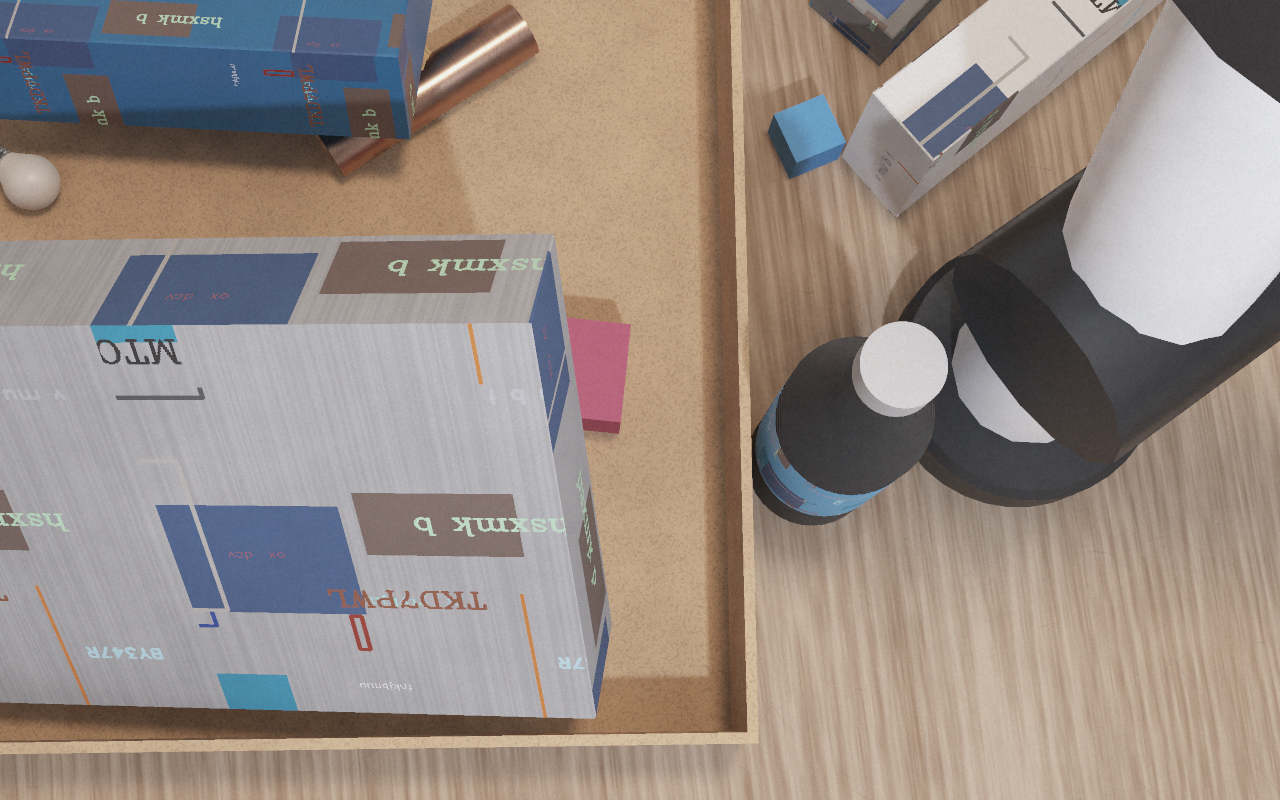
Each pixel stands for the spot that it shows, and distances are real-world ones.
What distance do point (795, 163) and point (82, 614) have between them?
37.4 centimetres

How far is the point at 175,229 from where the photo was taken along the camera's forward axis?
32.34 inches

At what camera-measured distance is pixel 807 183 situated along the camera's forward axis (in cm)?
84.1

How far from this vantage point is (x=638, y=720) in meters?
0.79

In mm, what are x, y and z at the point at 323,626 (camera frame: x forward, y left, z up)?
(686, 124, -89)

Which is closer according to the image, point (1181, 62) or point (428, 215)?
point (1181, 62)

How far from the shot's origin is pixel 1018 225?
62.0 cm

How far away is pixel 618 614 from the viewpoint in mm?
798

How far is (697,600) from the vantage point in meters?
0.80

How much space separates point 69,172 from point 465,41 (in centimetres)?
19.7

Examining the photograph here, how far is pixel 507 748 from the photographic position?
0.79m

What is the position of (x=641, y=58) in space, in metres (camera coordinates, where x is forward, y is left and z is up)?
(0.846, -0.001, 0.165)

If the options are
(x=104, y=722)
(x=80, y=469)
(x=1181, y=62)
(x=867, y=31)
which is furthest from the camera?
(x=867, y=31)

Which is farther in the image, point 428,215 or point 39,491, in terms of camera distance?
point 428,215

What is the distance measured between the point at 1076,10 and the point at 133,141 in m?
0.44

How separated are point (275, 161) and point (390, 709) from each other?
27.5 centimetres

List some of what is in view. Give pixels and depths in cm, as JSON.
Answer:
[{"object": "bottle", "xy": [848, 423], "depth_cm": 63.9}]

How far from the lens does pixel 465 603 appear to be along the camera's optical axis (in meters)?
0.67
